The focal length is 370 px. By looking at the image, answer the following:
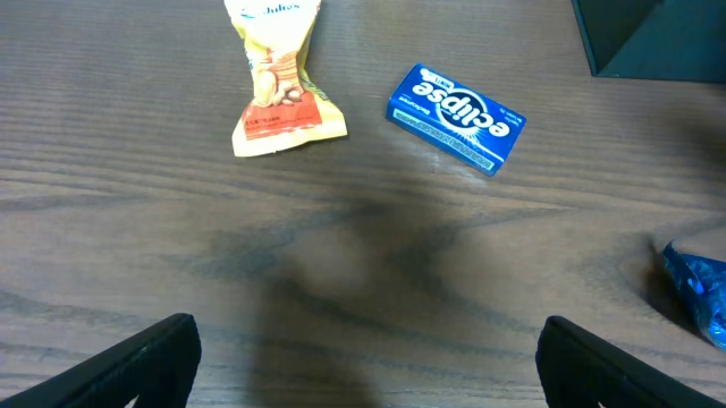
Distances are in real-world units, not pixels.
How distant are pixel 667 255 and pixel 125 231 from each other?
0.300 m

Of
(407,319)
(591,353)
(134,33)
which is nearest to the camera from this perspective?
(591,353)

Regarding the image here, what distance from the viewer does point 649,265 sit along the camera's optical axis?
0.208 meters

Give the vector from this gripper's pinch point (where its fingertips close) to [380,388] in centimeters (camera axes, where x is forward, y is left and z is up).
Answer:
(8.4, -0.8, -5.6)

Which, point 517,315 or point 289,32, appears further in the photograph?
point 289,32

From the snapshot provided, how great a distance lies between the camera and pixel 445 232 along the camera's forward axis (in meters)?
0.211

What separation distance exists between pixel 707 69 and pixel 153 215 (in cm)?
36.8

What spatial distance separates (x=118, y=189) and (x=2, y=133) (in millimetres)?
87

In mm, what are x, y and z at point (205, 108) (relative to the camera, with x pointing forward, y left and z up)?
(237, 103, 62)

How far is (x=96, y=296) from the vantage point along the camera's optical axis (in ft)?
0.623

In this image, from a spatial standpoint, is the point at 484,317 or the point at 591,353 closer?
the point at 591,353

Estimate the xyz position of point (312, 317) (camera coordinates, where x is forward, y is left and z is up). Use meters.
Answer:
(0.190, 0.028, -0.059)

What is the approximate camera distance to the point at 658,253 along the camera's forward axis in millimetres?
212

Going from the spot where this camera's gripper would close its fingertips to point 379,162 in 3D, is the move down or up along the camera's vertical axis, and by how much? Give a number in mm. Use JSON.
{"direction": "up", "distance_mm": 60}

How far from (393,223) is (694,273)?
0.507 ft

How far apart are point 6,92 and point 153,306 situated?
0.593ft

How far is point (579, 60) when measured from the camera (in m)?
0.267

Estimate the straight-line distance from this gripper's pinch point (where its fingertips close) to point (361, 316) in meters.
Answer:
0.099

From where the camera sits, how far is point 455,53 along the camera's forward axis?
0.264 meters

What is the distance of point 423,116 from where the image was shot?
216mm

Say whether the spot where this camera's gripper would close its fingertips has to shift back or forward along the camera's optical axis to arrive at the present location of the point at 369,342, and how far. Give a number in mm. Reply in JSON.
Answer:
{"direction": "forward", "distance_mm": 92}

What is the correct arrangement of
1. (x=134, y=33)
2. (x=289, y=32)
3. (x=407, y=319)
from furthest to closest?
(x=134, y=33), (x=289, y=32), (x=407, y=319)

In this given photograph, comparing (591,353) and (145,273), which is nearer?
(591,353)

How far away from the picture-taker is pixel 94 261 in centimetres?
19.7

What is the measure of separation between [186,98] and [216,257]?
0.112 metres

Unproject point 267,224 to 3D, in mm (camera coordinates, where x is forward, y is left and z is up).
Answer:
(209, 56, -12)

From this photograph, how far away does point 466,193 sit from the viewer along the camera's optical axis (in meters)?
0.221
